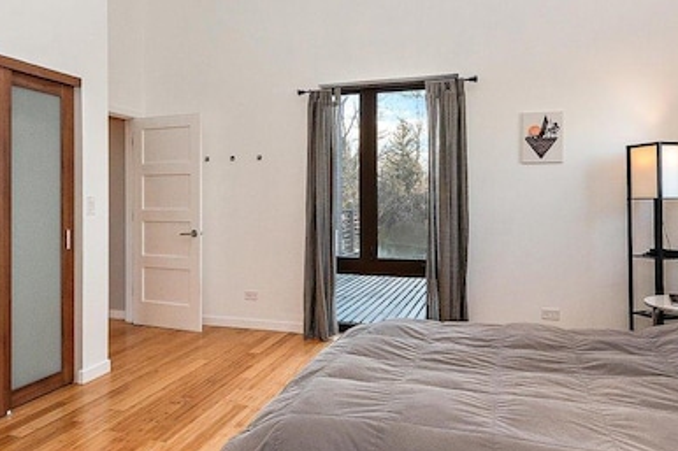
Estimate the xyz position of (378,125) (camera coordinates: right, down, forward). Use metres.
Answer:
(0.35, -0.91, 4.94)

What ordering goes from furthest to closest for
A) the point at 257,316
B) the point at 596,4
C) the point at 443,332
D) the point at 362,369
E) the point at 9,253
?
the point at 257,316
the point at 596,4
the point at 9,253
the point at 443,332
the point at 362,369

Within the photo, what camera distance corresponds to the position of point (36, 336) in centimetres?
344

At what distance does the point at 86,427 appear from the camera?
301 centimetres

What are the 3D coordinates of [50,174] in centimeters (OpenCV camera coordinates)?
(-187, -33, 352)

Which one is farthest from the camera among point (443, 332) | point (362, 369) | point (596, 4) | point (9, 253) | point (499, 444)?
point (596, 4)

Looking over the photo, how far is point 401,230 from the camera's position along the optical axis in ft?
16.1

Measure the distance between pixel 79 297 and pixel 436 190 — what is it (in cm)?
283

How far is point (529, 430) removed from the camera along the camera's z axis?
1394 millimetres

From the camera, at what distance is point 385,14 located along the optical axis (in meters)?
4.80

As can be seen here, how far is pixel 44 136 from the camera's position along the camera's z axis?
346 centimetres

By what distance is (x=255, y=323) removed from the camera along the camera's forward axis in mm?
5272

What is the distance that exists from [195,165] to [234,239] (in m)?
0.80

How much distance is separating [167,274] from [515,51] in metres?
3.73

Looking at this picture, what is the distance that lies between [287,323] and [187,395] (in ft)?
5.80

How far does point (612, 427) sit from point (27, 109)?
3443 mm

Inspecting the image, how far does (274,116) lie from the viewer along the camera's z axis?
5.12 metres

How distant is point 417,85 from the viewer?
476 cm

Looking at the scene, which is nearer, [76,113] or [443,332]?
[443,332]

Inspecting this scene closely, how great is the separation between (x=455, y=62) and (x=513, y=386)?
349cm

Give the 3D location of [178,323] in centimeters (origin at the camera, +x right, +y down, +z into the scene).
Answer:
(-153, 93, 525)

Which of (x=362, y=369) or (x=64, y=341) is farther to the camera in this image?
(x=64, y=341)

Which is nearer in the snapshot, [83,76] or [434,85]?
[83,76]
